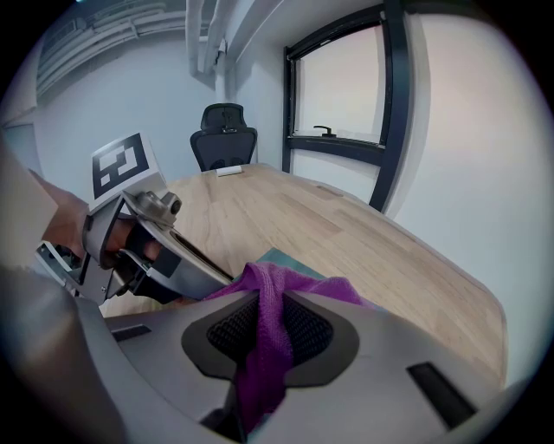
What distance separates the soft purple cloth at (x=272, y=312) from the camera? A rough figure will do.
~9 cm.
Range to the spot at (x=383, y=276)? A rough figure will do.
~16 cm.
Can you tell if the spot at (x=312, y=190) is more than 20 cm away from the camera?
Yes.
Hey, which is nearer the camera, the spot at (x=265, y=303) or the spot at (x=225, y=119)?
The spot at (x=265, y=303).
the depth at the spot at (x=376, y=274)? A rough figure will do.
~16 cm.
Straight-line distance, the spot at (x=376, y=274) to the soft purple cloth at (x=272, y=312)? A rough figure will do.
~17 cm.
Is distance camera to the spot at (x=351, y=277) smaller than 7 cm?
No.
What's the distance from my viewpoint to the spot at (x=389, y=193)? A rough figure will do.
~48 cm.
